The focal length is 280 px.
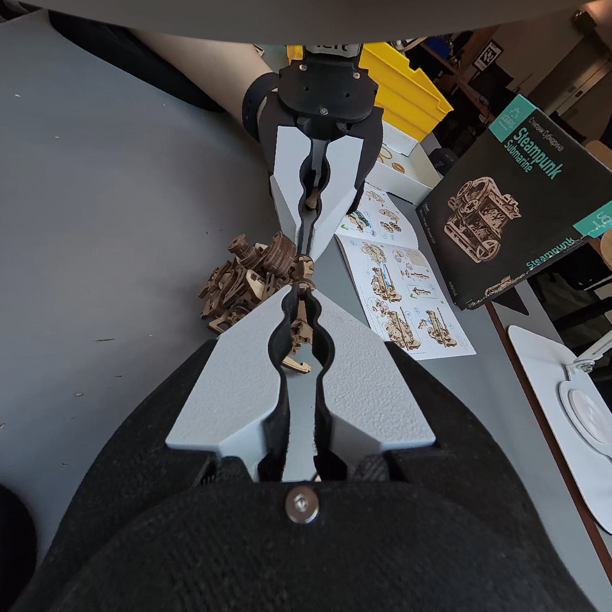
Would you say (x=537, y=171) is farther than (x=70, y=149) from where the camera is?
Yes

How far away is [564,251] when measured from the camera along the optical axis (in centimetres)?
27.1

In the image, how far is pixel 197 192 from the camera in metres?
0.249

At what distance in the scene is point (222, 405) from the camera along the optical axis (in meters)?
0.072

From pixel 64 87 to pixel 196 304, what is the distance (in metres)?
0.238

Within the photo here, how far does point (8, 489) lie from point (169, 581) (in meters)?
0.124

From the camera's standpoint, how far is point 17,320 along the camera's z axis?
0.141m

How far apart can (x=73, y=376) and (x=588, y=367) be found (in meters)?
0.542

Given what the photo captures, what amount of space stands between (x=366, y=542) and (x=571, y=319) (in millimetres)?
2160

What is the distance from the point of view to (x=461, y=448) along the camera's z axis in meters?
0.063

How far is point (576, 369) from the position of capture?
1.266 ft

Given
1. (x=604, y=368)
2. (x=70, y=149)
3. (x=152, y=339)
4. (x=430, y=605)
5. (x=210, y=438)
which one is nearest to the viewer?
(x=430, y=605)

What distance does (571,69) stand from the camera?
176.47 inches

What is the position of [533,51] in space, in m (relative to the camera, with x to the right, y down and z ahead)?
(3.516, -3.940, 4.394)

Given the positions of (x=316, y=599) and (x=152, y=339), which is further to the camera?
(x=152, y=339)

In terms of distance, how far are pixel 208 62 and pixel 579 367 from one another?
57.5cm

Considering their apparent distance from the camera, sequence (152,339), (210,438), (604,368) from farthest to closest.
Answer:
(604,368) → (152,339) → (210,438)

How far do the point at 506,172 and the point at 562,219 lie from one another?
0.307 ft

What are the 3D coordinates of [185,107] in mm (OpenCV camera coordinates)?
(-134, -219, 312)

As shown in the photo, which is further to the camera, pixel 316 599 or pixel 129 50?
pixel 129 50

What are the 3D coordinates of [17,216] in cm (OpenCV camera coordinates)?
(-17.4, -5.3, 16.8)

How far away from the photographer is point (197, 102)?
0.322m

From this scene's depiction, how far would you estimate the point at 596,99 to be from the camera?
13.962 feet
